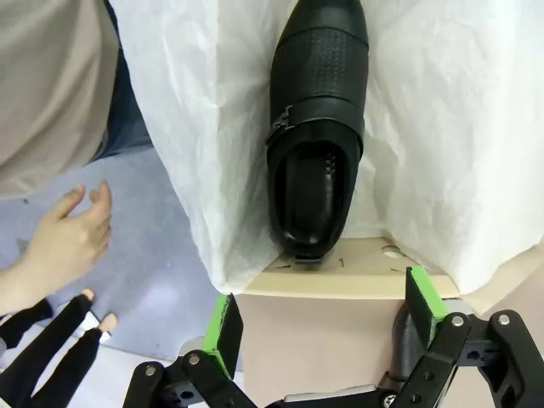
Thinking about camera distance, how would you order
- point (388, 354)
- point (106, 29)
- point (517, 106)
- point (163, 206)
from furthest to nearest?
point (163, 206), point (388, 354), point (106, 29), point (517, 106)

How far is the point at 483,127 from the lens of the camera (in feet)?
0.613

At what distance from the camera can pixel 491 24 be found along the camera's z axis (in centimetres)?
15.8

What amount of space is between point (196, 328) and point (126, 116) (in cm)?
141.5

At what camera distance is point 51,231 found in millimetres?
281

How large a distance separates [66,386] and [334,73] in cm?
175.9

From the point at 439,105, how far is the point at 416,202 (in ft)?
0.299

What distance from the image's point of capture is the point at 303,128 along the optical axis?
22.2 cm

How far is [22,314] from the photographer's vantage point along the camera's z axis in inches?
60.49

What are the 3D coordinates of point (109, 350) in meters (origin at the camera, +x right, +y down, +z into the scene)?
(-1.133, 0.971, 1.757)

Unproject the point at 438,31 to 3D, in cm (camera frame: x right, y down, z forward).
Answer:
(13.3, -14.5, 19.7)

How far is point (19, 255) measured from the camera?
1.634 metres

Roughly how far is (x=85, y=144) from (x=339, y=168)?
0.351 meters

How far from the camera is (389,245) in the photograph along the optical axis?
317mm

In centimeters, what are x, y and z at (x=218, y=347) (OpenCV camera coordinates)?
(-2.0, 4.9, 10.2)

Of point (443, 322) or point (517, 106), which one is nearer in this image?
point (443, 322)

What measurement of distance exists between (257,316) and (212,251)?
7.74 inches

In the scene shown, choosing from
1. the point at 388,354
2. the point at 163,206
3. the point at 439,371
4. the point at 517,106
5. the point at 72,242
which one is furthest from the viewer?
the point at 163,206

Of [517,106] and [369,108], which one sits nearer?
[517,106]

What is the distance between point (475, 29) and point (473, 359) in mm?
220

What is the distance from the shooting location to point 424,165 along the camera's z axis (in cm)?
24.5

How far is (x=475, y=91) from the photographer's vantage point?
0.184 metres

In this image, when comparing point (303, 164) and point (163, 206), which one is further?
point (163, 206)
